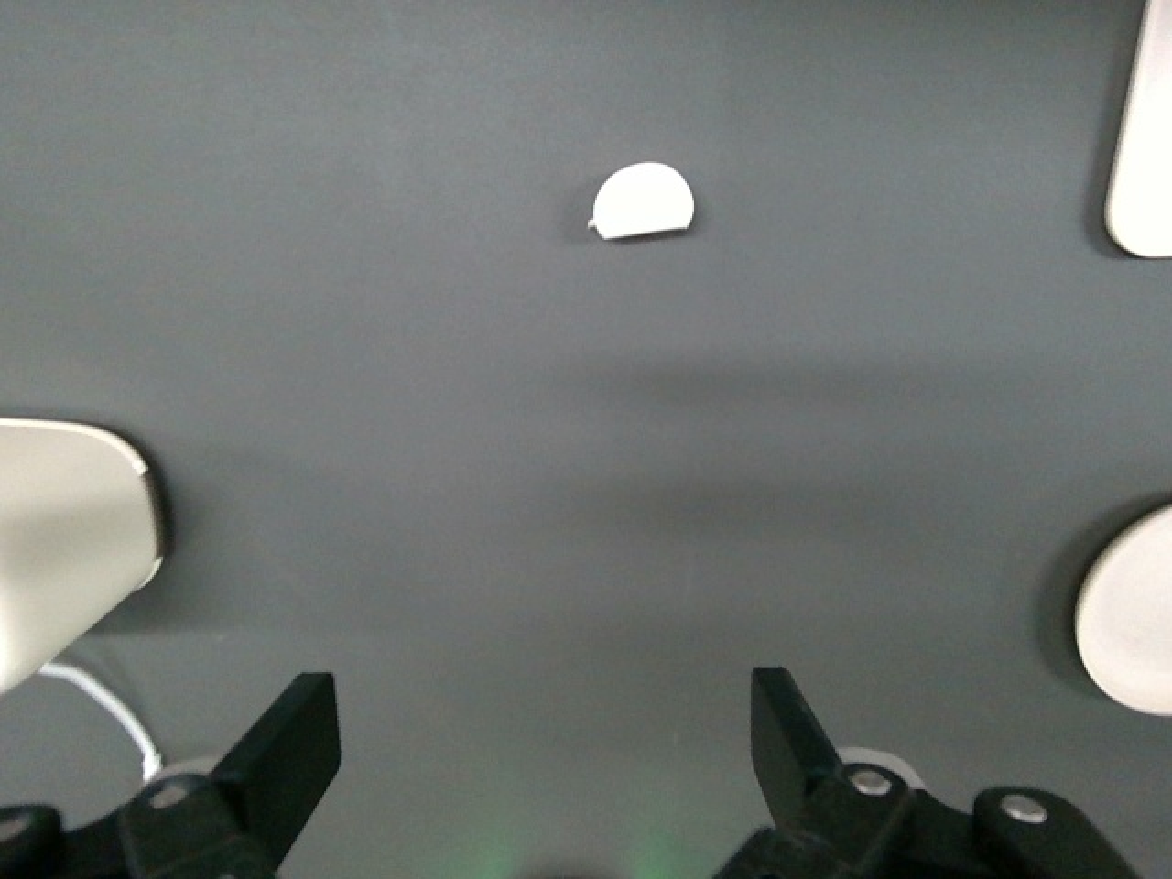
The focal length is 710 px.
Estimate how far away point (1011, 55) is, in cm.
44.6
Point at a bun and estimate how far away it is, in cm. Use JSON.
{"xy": [643, 200], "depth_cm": 45.6}
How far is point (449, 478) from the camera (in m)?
0.536
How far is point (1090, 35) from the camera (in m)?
0.443
